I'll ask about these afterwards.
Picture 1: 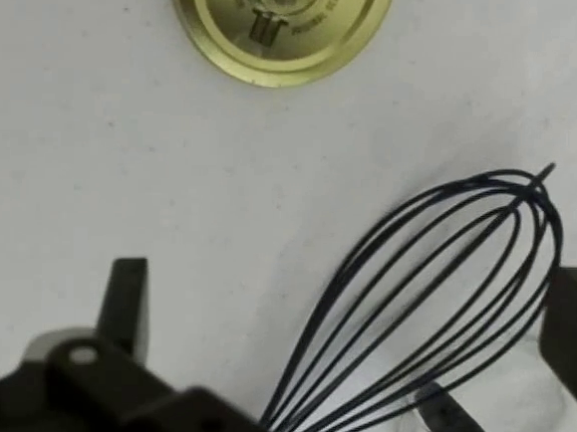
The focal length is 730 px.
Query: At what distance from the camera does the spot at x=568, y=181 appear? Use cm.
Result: 28 cm
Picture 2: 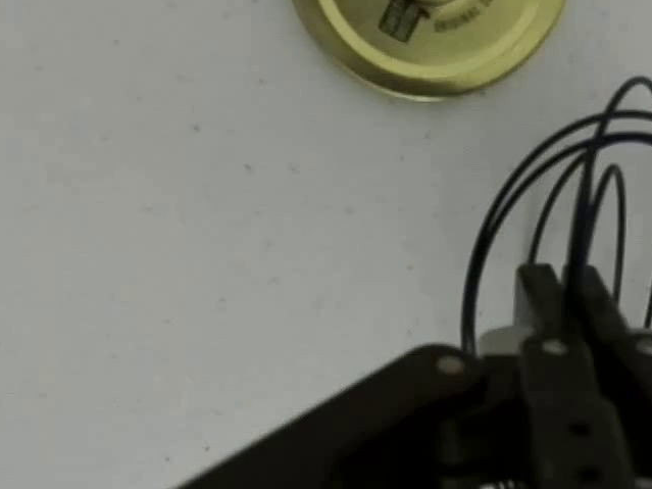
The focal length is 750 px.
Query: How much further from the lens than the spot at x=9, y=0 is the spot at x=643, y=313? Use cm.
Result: 3 cm
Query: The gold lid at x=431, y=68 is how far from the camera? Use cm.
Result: 17 cm
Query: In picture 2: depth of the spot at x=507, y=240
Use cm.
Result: 19 cm
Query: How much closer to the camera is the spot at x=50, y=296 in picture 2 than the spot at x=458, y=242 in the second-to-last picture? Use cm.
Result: 8 cm
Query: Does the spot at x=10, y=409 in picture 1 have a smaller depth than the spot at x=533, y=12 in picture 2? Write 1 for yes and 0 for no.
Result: 1
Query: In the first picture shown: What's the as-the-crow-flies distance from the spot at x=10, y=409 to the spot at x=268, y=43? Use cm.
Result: 14 cm
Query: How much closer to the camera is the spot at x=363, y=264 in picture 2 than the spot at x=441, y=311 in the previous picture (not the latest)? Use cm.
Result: 9 cm
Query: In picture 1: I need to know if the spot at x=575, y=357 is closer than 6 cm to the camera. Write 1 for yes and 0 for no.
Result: 0
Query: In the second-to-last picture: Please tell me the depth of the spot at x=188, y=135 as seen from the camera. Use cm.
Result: 23 cm
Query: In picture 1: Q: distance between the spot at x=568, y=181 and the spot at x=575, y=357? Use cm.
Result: 14 cm
